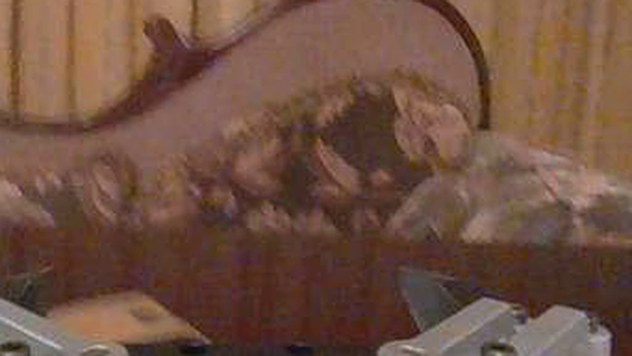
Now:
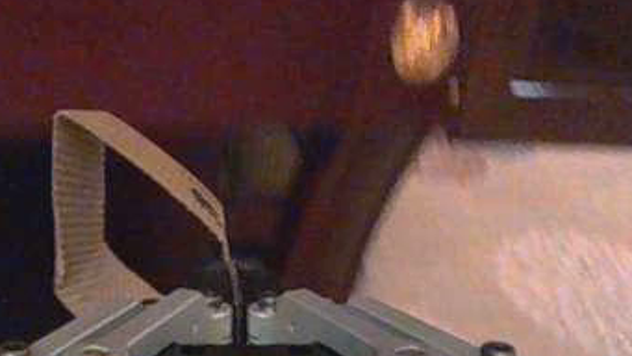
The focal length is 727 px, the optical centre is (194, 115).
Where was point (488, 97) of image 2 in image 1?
out of view
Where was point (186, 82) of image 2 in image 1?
out of view
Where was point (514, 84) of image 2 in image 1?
out of view
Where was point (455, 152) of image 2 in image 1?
out of view
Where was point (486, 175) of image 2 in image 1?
out of view
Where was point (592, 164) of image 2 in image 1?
out of view
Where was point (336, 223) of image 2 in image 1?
out of view
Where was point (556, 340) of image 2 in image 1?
out of view
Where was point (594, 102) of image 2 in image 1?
out of view
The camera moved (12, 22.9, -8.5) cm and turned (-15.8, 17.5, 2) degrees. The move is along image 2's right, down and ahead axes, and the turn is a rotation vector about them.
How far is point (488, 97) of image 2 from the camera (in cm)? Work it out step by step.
Same point in image 1: out of view, so can't triangulate
Depth ≈ 201.7 cm
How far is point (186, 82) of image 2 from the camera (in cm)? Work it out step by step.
Same point in image 1: out of view, so can't triangulate
Depth ≈ 40.2 cm
